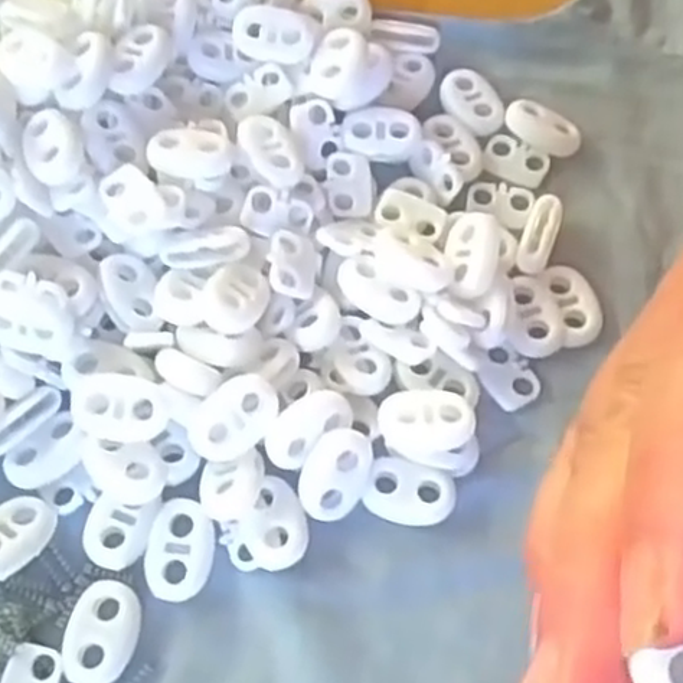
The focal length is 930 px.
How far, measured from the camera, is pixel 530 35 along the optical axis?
277mm

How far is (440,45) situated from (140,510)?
15.9cm

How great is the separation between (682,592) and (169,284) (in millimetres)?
143

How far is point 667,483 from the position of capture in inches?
4.81

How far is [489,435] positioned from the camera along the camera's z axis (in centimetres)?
22.9

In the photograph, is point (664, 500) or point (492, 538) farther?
point (492, 538)

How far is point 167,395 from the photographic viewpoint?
0.215 m

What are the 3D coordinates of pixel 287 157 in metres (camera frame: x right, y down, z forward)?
(-0.014, -0.048, 0.240)

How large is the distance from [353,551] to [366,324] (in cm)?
5.5

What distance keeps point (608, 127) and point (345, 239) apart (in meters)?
0.091

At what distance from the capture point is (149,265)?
0.233 m

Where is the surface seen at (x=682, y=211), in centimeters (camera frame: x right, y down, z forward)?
(9.3, -3.6, 25.8)

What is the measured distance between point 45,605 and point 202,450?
4.9 centimetres

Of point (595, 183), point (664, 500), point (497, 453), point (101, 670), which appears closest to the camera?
point (664, 500)

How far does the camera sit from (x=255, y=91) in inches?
9.90

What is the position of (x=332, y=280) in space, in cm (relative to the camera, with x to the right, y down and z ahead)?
(-0.2, -1.6, 23.6)

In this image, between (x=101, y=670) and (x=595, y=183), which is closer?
(x=101, y=670)

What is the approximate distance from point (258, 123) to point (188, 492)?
96mm

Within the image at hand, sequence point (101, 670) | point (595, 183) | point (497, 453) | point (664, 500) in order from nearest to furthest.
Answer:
1. point (664, 500)
2. point (101, 670)
3. point (497, 453)
4. point (595, 183)

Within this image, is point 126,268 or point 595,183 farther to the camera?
point 595,183

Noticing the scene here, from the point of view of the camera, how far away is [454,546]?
8.56 inches

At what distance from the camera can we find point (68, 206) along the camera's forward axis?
0.226 m

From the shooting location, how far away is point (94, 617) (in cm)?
20.4
